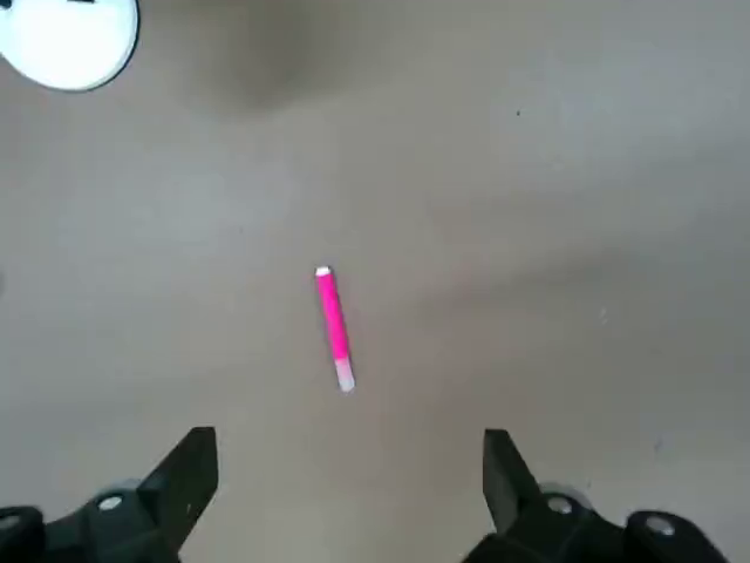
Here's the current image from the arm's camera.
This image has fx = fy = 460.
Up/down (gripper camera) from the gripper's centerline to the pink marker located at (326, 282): up
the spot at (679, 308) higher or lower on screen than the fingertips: higher
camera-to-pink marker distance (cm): 46.3
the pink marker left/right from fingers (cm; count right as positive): -4.9
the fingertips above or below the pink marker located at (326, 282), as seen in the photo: below
